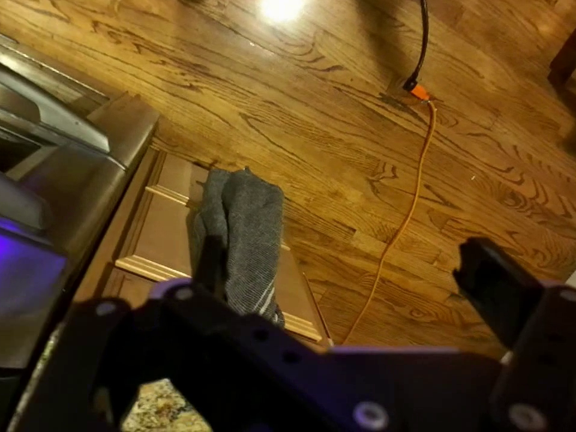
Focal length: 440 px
Q1. Report the depth value at the spot at (x=575, y=315). Measure in inches.
A1. 4 in.

Q2. Report the depth value at the spot at (x=506, y=256). Measure in inches.
A2. 6 in.

Q3. Report the depth value at the spot at (x=324, y=386). Measure in inches.
A3. 3 in.

Q4. Report the depth value at the spot at (x=305, y=38). Measure in inches.
A4. 47 in.

Q5. Report the depth value at the spot at (x=554, y=351). Measure in inches.
A5. 4 in.

Q6. Report the depth value at the spot at (x=398, y=172). Measure in inches.
A6. 54 in.

Q7. Straight-line distance, the spot at (x=506, y=256) to the spot at (x=324, y=386)? Measure in inches.
A7. 4 in.

